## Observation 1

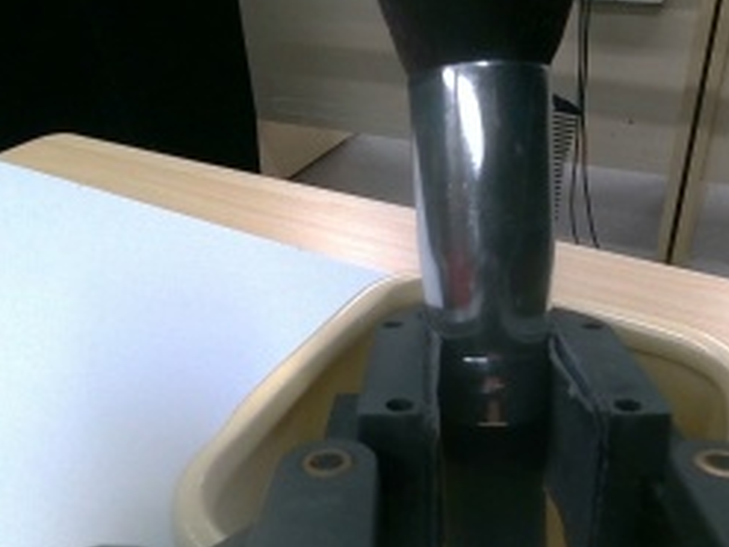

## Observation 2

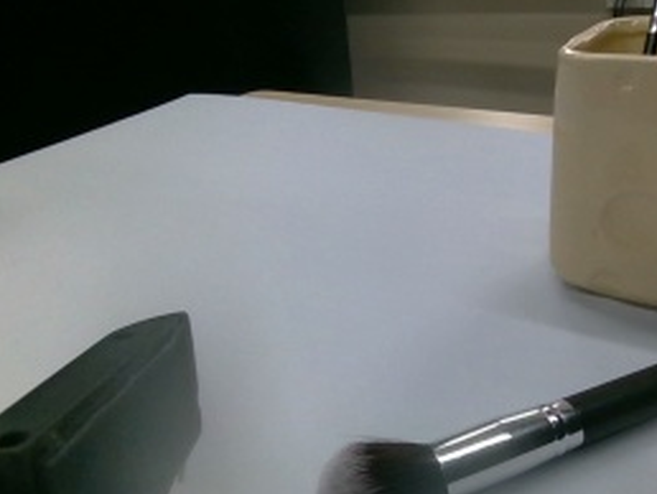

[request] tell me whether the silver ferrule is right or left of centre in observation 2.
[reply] right
